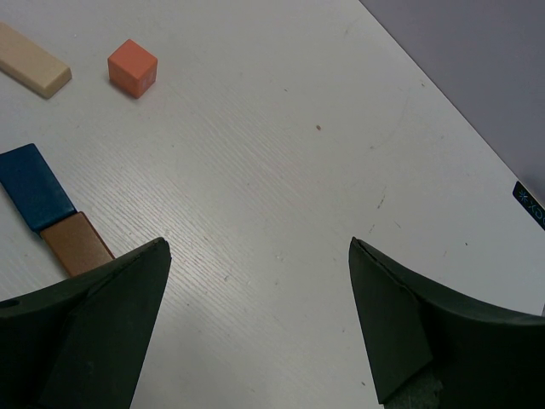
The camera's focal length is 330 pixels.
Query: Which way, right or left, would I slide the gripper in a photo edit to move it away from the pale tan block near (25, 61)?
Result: right
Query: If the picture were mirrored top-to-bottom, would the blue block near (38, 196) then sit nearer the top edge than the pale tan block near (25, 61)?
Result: yes
